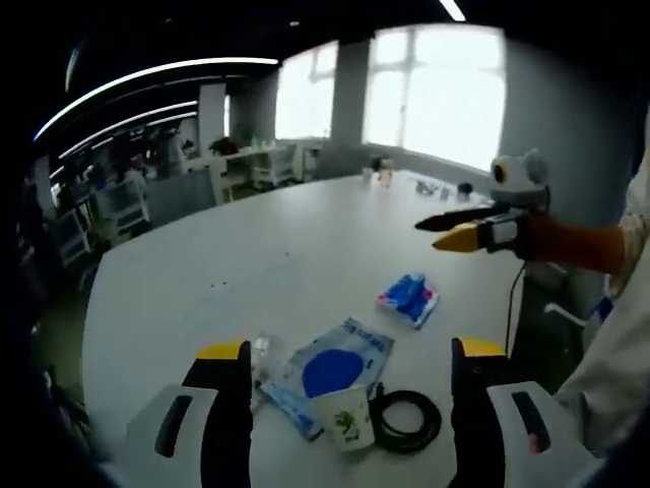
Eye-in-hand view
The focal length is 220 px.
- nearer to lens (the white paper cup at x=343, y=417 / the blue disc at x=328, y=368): The white paper cup.
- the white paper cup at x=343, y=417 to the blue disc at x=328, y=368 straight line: 11.3cm.
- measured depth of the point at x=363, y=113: 245.1cm.
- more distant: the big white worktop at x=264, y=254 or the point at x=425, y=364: The big white worktop at x=264, y=254.
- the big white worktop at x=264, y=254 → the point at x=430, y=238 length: 55.8cm.
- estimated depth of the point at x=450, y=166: 200.6cm.
